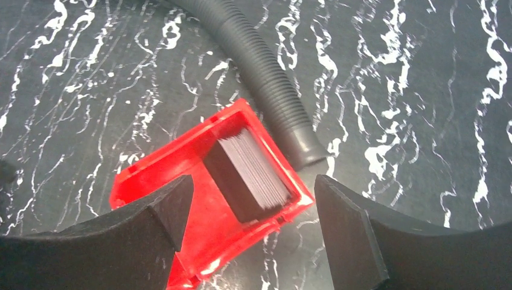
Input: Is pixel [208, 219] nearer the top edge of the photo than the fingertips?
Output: No.
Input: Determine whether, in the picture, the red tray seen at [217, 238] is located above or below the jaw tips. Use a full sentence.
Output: The red tray seen at [217, 238] appears below the jaw tips in the picture.
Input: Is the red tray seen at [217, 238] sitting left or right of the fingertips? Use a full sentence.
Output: With the gripper as reference, the red tray seen at [217, 238] sits to the left.
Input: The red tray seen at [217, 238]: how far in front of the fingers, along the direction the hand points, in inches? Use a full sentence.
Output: The red tray seen at [217, 238] lies ahead of the gripper tips, along the gripper axis, by 1.3 inches.
